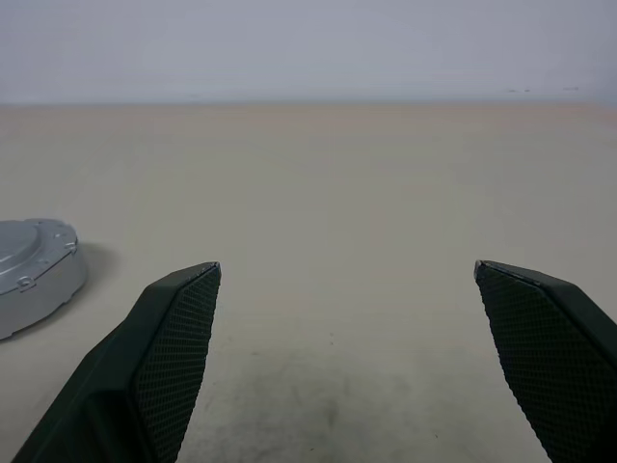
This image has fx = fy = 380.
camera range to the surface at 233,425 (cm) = 15.2
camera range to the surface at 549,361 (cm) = 7.3
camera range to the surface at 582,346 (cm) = 6.5
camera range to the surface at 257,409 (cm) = 15.9
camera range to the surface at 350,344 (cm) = 18.4
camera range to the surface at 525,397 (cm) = 8.0
